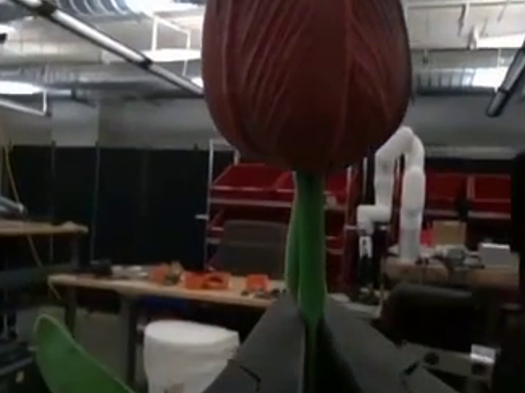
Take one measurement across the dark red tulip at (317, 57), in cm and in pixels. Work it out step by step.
Actual span ≈ 3.7 cm
Edge pixels: (202, 57), (409, 57)
Span in the image = 409 − 202 = 207 px
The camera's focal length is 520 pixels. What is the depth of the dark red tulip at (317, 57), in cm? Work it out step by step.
Distance from the camera = focal length × actual span / span in the image = 520 × 3.7 / 207 = 9.3 cm
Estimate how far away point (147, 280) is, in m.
2.790
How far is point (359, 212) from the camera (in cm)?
234.7
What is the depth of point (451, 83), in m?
4.473
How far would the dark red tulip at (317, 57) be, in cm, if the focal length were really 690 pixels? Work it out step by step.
Distance from the camera = focal length × actual span / span in the image = 690 × 3.7 / 207 = 12.3 cm
